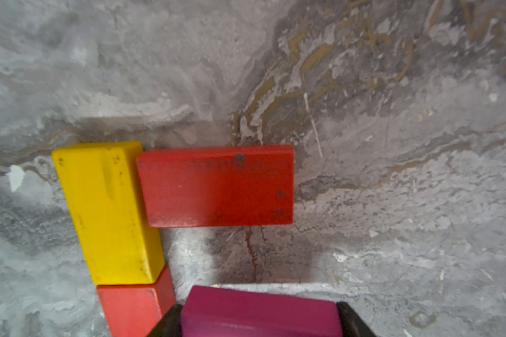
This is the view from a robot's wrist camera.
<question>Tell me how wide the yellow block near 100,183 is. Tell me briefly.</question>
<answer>My estimate is 0.031 meters.</answer>
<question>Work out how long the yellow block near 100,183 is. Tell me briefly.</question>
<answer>It's 0.061 meters long.</answer>
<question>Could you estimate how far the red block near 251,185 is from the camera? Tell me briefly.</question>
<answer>Roughly 0.091 meters from the viewpoint.</answer>
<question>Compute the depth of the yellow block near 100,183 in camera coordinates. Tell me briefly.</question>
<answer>Its depth is about 0.092 meters.</answer>
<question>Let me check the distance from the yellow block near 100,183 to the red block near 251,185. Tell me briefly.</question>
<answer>My estimate is 0.061 meters.</answer>
